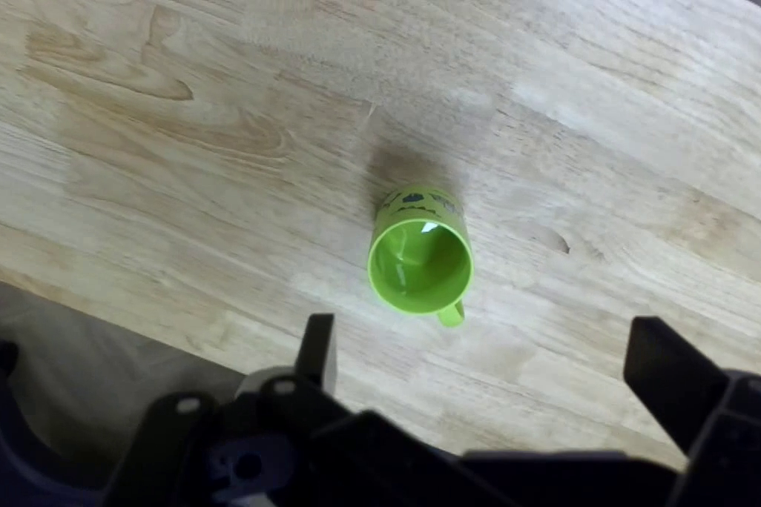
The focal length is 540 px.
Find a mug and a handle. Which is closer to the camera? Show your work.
Mug: at (420, 250), depth: about 52.1 cm
Handle: at (450, 313), depth: about 46.7 cm
Compare the depths: 46.7 < 52.1
Answer: handle
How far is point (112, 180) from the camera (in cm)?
51.6
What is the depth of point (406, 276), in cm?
50.1
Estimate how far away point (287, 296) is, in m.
0.557
